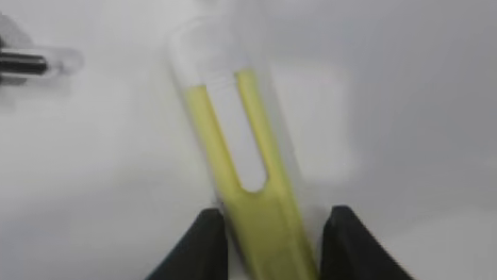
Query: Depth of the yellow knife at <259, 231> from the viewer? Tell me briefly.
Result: Close to 119 millimetres.
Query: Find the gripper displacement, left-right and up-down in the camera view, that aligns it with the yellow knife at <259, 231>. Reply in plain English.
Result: Needs 3 millimetres left and 0 millimetres down to point at the yellow knife at <259, 231>.
